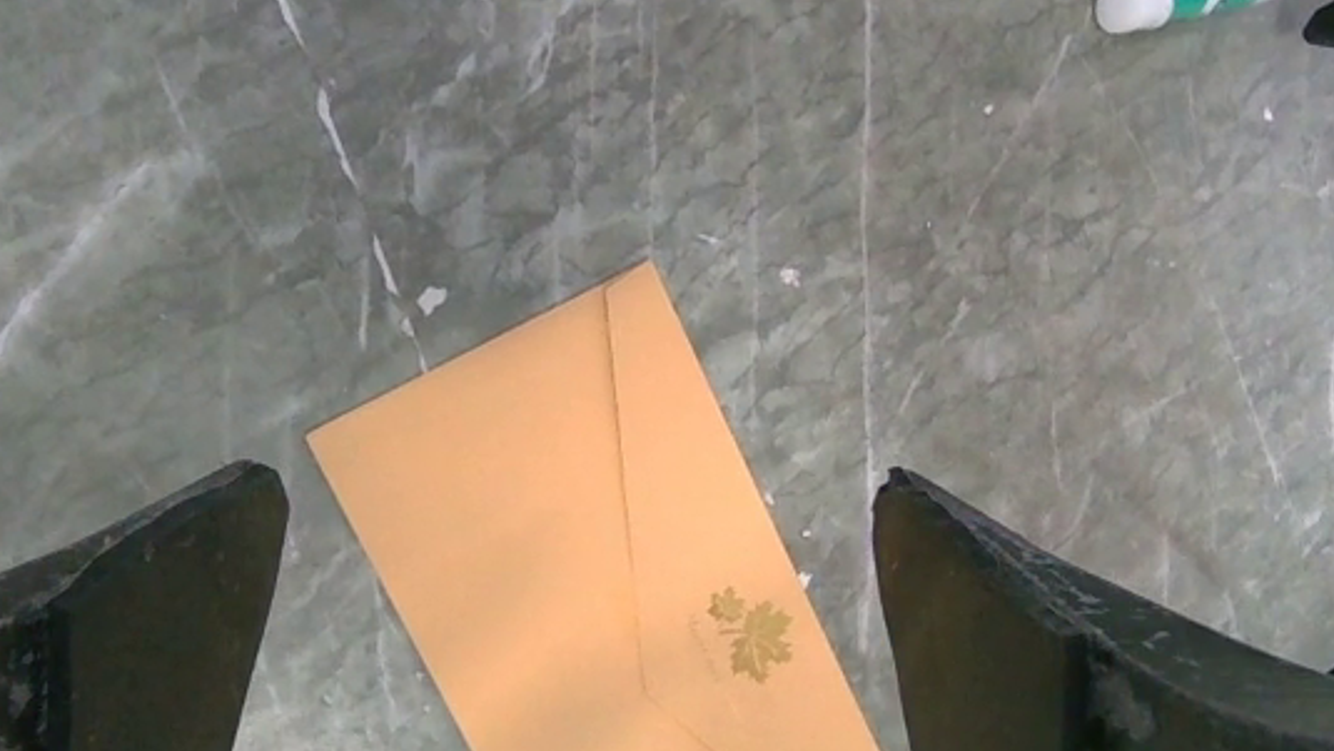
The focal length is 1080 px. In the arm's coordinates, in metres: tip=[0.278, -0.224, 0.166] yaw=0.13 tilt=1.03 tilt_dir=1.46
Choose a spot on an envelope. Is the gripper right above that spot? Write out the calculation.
Envelope: pixel (587, 577)
Spot straight below the gripper: (385, 469)
Error right in the picture ≈ 0.058 m
Error up in the picture ≈ -0.030 m
Picture right, in the arm's axes = (cos(yaw), sin(yaw)) = (cos(0.13), sin(0.13)) = (0.992, 0.130)
Picture up, in the arm's axes = (-sin(yaw), cos(yaw)) = (-0.130, 0.992)
Move = error right × picture right + error up × picture up = 0.058 × (0.992, 0.130) + (-0.030) × (-0.130, 0.992) = (0.061, -0.022) m
Goal = tip + move = (0.278, -0.224) + (0.061, -0.022) = (0.339, -0.246) m
Length of the move = √(0.061² + (-0.022)²) = 0.065 m
Lined up (within 0.02 m)? 0.065 ≥ 0.02, so no
